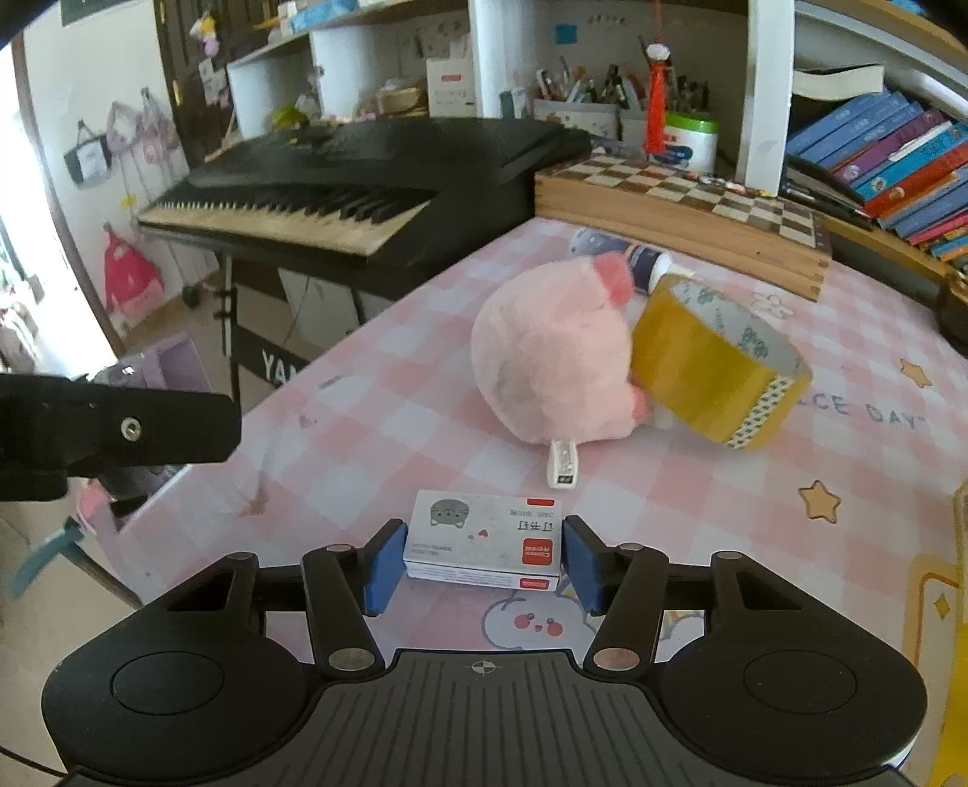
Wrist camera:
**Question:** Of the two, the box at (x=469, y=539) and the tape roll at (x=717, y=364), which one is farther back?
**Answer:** The tape roll.

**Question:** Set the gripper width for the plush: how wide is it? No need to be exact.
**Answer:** 7 cm.

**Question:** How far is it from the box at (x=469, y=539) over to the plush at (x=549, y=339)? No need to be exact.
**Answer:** 8 cm.

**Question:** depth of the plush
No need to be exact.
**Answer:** 16 cm.

